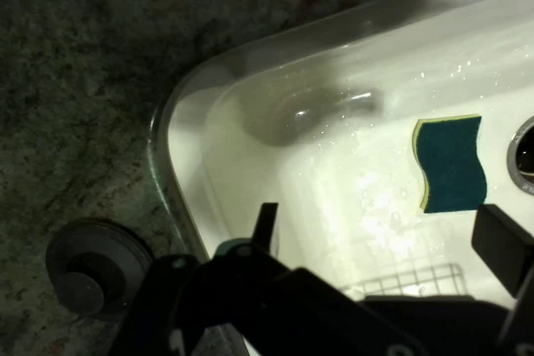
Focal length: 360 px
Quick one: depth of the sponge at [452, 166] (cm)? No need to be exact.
About 45cm.
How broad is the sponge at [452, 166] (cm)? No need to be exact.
Looks like 7cm.
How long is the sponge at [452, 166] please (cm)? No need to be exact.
It's about 12cm long.
